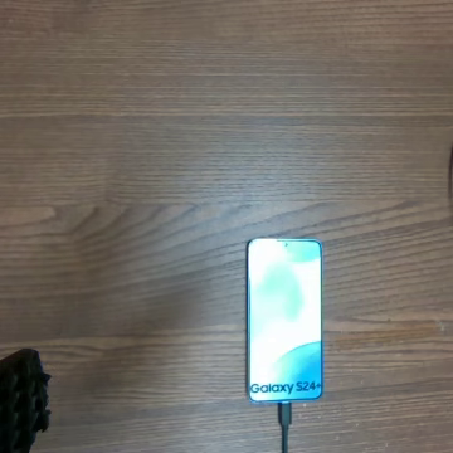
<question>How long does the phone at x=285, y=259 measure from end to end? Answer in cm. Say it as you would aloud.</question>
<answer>Sixteen centimetres</answer>
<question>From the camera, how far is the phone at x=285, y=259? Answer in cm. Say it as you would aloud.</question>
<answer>Forty-one centimetres</answer>
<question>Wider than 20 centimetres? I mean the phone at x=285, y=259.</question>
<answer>No</answer>
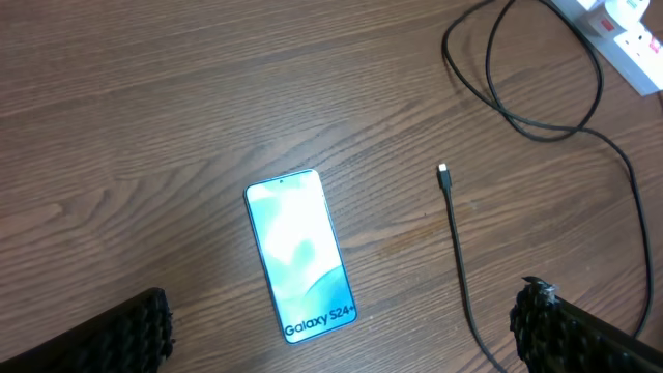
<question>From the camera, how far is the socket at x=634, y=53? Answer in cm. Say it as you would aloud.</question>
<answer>Forty-four centimetres</answer>
